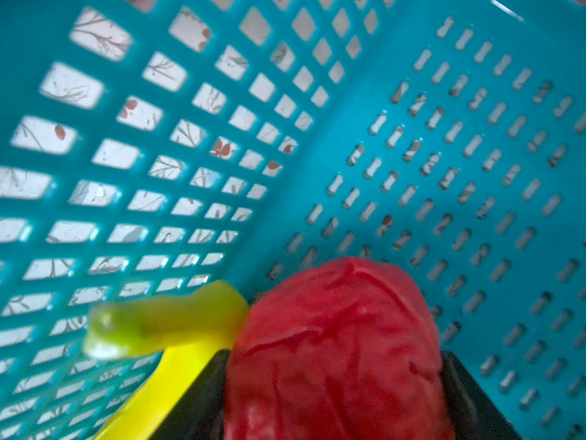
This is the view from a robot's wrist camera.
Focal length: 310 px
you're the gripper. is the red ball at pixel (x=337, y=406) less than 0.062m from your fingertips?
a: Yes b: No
a: Yes

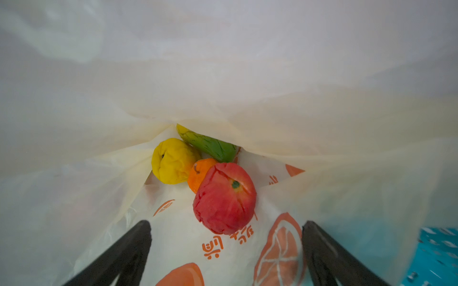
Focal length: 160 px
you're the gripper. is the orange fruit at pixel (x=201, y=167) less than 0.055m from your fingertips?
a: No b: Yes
a: No

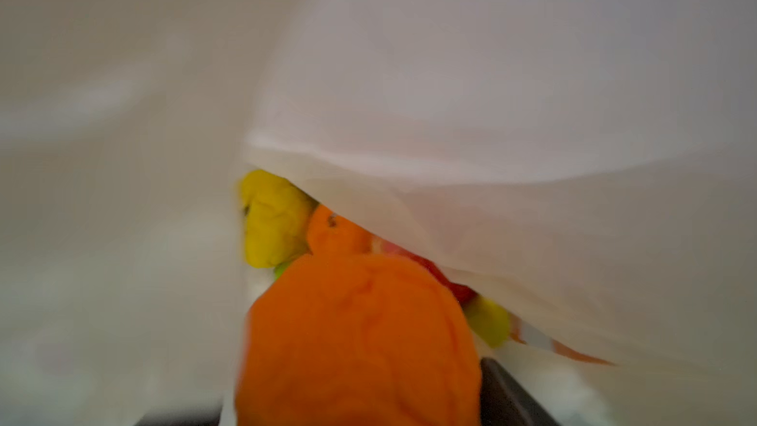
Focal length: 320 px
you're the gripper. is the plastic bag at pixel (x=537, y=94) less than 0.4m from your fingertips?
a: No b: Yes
b: Yes

